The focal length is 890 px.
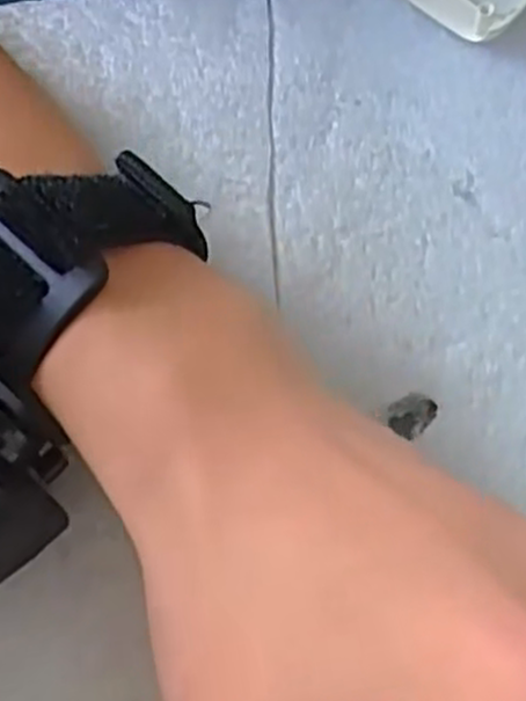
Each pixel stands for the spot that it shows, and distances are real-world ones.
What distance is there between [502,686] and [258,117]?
17.5 cm

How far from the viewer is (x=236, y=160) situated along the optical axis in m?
0.250

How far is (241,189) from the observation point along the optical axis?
247mm

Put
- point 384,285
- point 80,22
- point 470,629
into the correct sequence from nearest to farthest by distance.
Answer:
1. point 470,629
2. point 384,285
3. point 80,22

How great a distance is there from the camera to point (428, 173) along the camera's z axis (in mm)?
246

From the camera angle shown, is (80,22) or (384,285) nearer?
(384,285)

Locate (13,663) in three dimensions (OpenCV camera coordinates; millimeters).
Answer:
(-56, 71, 219)

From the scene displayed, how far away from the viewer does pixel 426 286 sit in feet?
0.778

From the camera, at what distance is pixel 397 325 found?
0.234 m

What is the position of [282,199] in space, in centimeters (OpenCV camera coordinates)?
(0.5, -4.2, 24.5)

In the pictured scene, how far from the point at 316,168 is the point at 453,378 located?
0.233 feet

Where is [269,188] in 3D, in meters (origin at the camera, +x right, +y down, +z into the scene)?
(0.002, -0.046, 0.246)

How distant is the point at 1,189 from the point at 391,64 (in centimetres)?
13.0

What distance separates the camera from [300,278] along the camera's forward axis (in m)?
0.239

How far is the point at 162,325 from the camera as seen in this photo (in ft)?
0.570

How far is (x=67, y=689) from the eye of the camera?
21.6 cm

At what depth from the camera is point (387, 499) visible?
0.503 ft

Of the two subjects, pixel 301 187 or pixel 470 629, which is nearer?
pixel 470 629

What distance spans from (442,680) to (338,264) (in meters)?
0.131

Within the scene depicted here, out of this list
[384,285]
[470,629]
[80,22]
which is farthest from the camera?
[80,22]

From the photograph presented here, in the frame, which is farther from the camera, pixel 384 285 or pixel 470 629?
pixel 384 285

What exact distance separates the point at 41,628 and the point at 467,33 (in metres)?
0.195

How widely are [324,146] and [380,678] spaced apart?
159 millimetres
